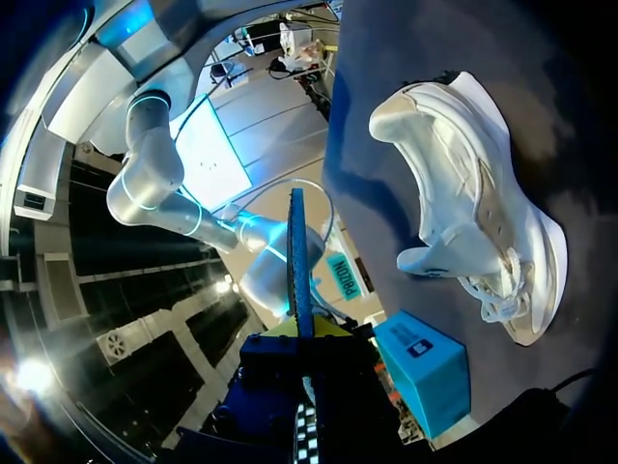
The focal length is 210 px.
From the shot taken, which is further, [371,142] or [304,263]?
[371,142]

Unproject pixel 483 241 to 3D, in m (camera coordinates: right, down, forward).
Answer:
(0.103, 0.002, 0.086)

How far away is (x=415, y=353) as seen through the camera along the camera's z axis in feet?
1.26

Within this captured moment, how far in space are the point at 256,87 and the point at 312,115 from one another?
872 millimetres

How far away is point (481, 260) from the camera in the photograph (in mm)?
91

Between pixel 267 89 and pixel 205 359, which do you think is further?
pixel 205 359

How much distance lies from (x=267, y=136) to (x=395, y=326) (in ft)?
7.43

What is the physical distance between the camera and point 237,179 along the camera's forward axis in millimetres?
1780

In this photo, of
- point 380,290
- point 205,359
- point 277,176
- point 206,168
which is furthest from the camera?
point 205,359

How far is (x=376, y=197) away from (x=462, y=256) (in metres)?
0.42

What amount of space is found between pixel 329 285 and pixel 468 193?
7.431ft

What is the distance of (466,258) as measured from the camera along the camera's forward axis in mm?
94

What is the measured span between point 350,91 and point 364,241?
0.56m

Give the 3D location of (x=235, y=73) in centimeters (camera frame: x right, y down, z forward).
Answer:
(-94.1, -212.3, 190.6)

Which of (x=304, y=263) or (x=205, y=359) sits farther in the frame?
(x=205, y=359)

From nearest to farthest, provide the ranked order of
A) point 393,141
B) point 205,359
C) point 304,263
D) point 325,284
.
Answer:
point 304,263
point 393,141
point 325,284
point 205,359

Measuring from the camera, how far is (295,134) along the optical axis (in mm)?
2172

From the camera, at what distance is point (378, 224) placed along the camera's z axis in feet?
1.86

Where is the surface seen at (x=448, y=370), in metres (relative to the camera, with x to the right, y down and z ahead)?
(0.304, 0.288, 0.288)

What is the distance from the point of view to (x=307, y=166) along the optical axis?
2122 mm

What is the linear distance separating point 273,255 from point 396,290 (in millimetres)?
486

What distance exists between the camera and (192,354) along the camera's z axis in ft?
12.62

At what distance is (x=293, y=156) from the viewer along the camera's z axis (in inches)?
82.36
